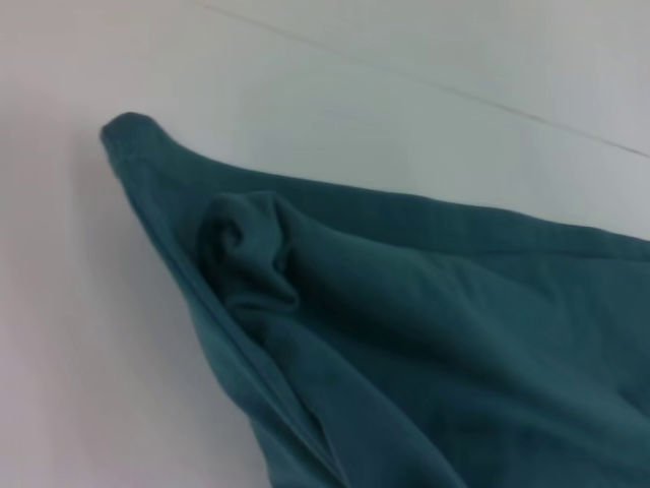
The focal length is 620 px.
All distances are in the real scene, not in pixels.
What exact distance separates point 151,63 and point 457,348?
0.199 meters

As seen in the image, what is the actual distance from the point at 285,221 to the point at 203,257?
43mm

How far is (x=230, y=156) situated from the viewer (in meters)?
0.291

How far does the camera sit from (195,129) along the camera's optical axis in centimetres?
28.9

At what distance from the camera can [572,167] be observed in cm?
43.2

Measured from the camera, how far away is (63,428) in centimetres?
21.2

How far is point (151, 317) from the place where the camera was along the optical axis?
0.784 ft

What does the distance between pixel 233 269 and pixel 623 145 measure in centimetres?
36.1

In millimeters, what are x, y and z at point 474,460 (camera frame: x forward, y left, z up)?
(292, -73, -100)

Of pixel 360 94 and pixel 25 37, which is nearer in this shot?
pixel 25 37

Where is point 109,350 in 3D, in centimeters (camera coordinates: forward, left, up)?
(22.6, 7.6, -3.8)

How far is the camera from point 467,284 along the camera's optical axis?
330mm

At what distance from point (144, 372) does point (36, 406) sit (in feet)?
0.121

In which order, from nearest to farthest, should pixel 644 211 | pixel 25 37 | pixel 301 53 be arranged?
pixel 25 37 → pixel 301 53 → pixel 644 211

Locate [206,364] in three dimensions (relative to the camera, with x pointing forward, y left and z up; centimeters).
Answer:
(24.3, 4.4, -4.6)

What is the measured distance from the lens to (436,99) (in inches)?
15.40

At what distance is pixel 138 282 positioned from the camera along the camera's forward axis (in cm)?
24.3

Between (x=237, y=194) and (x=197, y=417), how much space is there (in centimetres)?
9.7

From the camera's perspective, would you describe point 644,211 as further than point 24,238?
Yes

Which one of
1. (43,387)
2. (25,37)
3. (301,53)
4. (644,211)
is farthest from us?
(644,211)

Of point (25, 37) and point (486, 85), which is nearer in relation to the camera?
point (25, 37)

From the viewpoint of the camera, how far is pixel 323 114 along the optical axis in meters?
0.335

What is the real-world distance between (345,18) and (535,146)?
154mm
